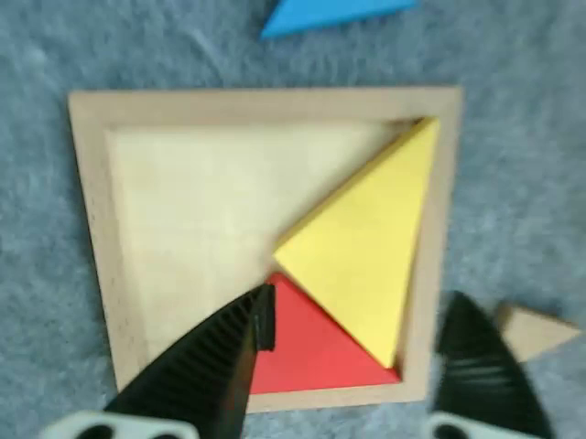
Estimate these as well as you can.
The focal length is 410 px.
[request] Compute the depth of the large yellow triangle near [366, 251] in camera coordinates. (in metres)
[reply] 0.146 meters
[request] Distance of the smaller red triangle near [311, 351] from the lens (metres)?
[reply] 0.157 meters
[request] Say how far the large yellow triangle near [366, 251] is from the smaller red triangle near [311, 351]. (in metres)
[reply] 0.045 meters
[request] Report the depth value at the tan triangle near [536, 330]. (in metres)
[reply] 0.163 meters
